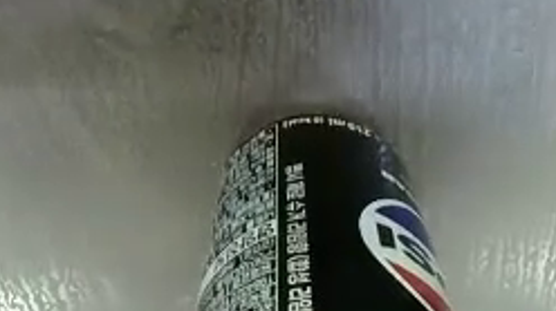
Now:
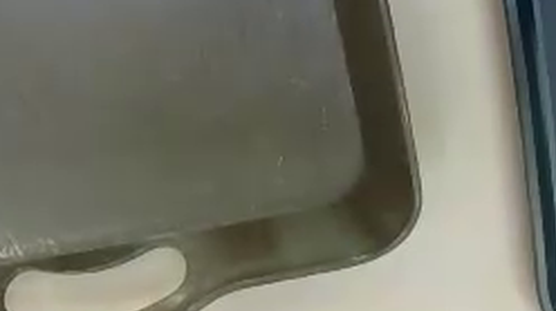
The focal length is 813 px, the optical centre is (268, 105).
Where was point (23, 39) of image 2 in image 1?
[152, 278]
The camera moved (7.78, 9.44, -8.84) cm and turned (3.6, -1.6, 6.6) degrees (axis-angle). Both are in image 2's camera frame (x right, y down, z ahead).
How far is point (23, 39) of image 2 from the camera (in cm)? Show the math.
Match in image 1: (152, 278)
Lens distortion: too large to triangulate
Depth by eye ≈ 31.6 cm
